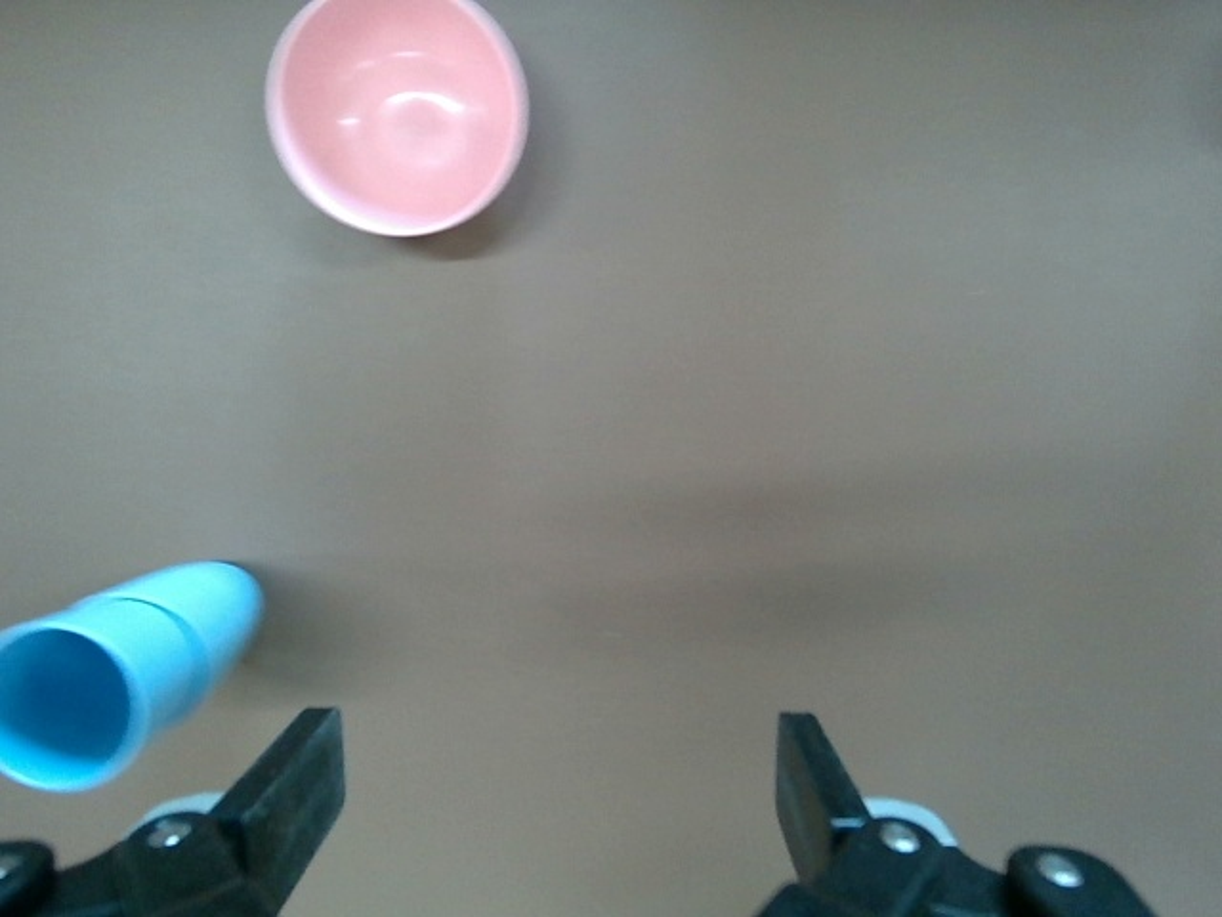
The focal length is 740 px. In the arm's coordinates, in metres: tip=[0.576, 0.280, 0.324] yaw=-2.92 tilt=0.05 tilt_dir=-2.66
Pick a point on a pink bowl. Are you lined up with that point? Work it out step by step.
Pink bowl: pixel (396, 96)
Spot straight below the gripper: (569, 501)
Gap right in the picture ≈ -0.099 m
Gap up in the picture ≈ 0.250 m
Picture right, in the arm's axes = (cos(yaw), sin(yaw)) = (cos(-2.92), sin(-2.92)) = (-0.976, -0.220)
Picture up, in the arm's axes = (-sin(yaw), cos(yaw)) = (0.220, -0.976)
Move = gap right * picture right + gap up * picture up = -0.099 * (-0.976, -0.220) + 0.250 * (0.220, -0.976) = (0.152, -0.222) m
Target = tip + move = (0.576, 0.280) + (0.152, -0.222) = (0.728, 0.058) m
Length of the move = sqrt(0.152^2 + (-0.222)^2) = 0.269 m
Lined up (within 0.02 m)? 0.269 >= 0.02, so no
